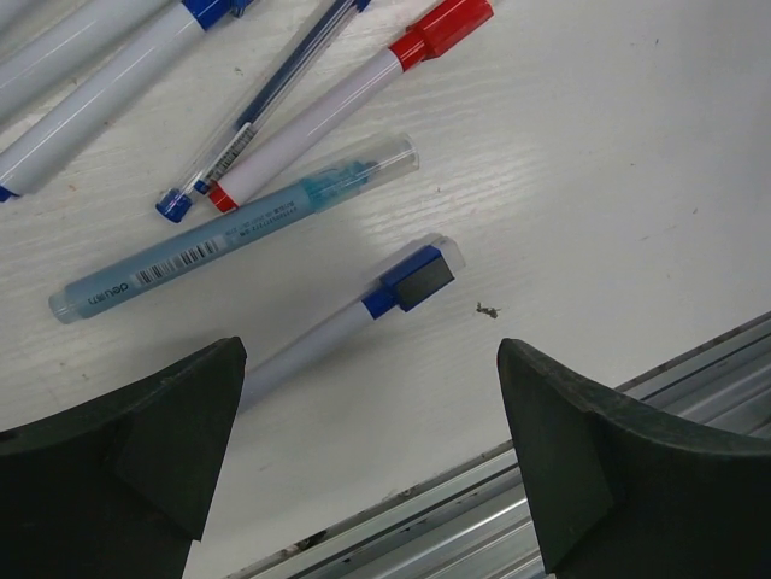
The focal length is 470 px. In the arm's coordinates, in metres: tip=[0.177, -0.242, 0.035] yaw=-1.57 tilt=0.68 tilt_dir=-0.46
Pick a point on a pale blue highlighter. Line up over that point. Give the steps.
Pale blue highlighter: at (381, 159)
Going straight down, the gripper lands at: (352, 325)
Gap right in the picture ≈ 0.012 m
Gap up in the picture ≈ 0.057 m
Picture right, in the arm's axes = (cos(yaw), sin(yaw)) = (cos(-1.57), sin(-1.57)) = (0.001, -1.000)
Picture up, in the arm's axes = (-sin(yaw), cos(yaw)) = (1.000, 0.001)
Move = gap right × picture right + gap up × picture up = 0.012 × (0.001, -1.000) + 0.057 × (1.000, 0.001) = (0.057, -0.012) m
Goal = tip + move = (0.177, -0.242) + (0.057, -0.012) = (0.234, -0.254) m
Distance to move = √(0.057² + (-0.012)²) = 0.058 m
Lined up already (within 0.02 m)? 0.058 ≥ 0.02, so no
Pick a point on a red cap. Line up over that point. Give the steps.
Red cap: at (435, 33)
Going straight down, the gripper lands at: (352, 325)
Gap right in the picture ≈ 0.027 m
Gap up in the picture ≈ 0.094 m
Picture right, in the arm's axes = (cos(yaw), sin(yaw)) = (cos(-1.57), sin(-1.57)) = (0.001, -1.000)
Picture up, in the arm's axes = (-sin(yaw), cos(yaw)) = (1.000, 0.001)
Move = gap right × picture right + gap up × picture up = 0.027 × (0.001, -1.000) + 0.094 × (1.000, 0.001) = (0.094, -0.027) m
Goal = tip + move = (0.177, -0.242) + (0.094, -0.027) = (0.271, -0.269) m
Distance to move = √(0.094² + (-0.027)²) = 0.098 m
Lined up already (within 0.02 m)? 0.098 ≥ 0.02, so no
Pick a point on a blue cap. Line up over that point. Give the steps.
Blue cap: at (175, 204)
Going straight down, the gripper lands at: (352, 325)
Gap right in the picture ≈ -0.052 m
Gap up in the picture ≈ 0.046 m
Picture right, in the arm's axes = (cos(yaw), sin(yaw)) = (cos(-1.57), sin(-1.57)) = (0.001, -1.000)
Picture up, in the arm's axes = (-sin(yaw), cos(yaw)) = (1.000, 0.001)
Move = gap right × picture right + gap up × picture up = -0.052 × (0.001, -1.000) + 0.046 × (1.000, 0.001) = (0.046, 0.052) m
Goal = tip + move = (0.177, -0.242) + (0.046, 0.052) = (0.223, -0.190) m
Distance to move = √(0.046² + 0.052²) = 0.069 m
Lined up already (within 0.02 m)? 0.069 ≥ 0.02, so no
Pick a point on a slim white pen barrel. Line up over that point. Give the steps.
Slim white pen barrel: at (52, 144)
Going straight down, the gripper lands at: (352, 325)
Gap right in the picture ≈ -0.080 m
Gap up in the picture ≈ 0.063 m
Picture right, in the arm's axes = (cos(yaw), sin(yaw)) = (cos(-1.57), sin(-1.57)) = (0.001, -1.000)
Picture up, in the arm's axes = (-sin(yaw), cos(yaw)) = (1.000, 0.001)
Move = gap right × picture right + gap up × picture up = -0.080 × (0.001, -1.000) + 0.063 × (1.000, 0.001) = (0.063, 0.080) m
Goal = tip + move = (0.177, -0.242) + (0.063, 0.080) = (0.240, -0.162) m
Distance to move = √(0.063² + 0.080²) = 0.102 m
Lined up already (within 0.02 m)? 0.102 ≥ 0.02, so no
